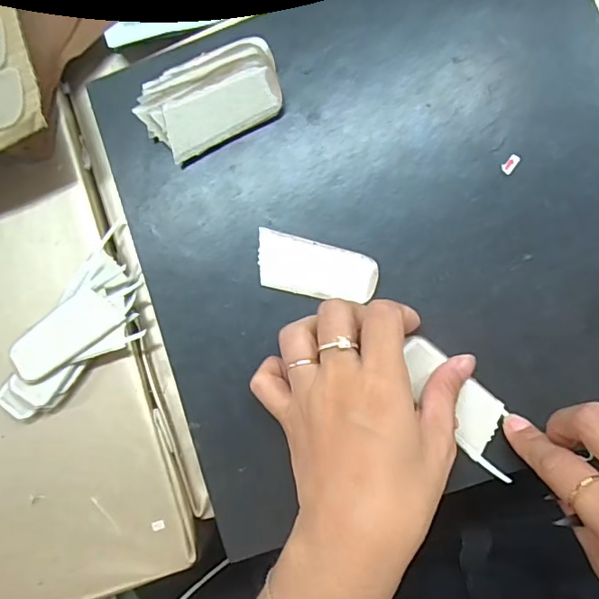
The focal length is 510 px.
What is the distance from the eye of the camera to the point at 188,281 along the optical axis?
1.010ft

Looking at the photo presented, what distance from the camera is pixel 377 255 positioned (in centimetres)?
29.7

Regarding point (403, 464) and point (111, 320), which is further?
point (111, 320)

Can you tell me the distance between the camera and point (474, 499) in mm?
365

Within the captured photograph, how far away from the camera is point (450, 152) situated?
0.296 metres

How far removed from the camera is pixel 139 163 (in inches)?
12.45

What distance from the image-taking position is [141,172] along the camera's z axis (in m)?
0.316

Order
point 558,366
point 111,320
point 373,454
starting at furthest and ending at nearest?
1. point 111,320
2. point 558,366
3. point 373,454

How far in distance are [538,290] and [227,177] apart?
0.629 feet

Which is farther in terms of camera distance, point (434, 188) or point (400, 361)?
point (434, 188)

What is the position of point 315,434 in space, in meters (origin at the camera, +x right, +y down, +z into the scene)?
(0.008, 0.064, 0.245)

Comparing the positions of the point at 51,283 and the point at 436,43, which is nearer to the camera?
the point at 436,43

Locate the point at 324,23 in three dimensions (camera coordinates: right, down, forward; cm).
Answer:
(1.5, -16.6, 30.8)

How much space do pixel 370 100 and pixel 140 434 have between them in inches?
9.78

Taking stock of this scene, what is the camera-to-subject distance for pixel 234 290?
0.996 ft

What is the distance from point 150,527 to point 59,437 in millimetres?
81

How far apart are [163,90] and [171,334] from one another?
14.1 cm

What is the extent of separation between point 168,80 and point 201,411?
0.195 m

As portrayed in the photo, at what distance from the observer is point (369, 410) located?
231mm

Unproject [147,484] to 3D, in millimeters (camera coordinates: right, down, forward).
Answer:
(-94, 115, 317)

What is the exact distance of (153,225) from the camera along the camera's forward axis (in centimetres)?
31.2

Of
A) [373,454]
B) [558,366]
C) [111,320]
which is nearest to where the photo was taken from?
[373,454]

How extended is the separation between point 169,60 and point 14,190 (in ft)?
0.440
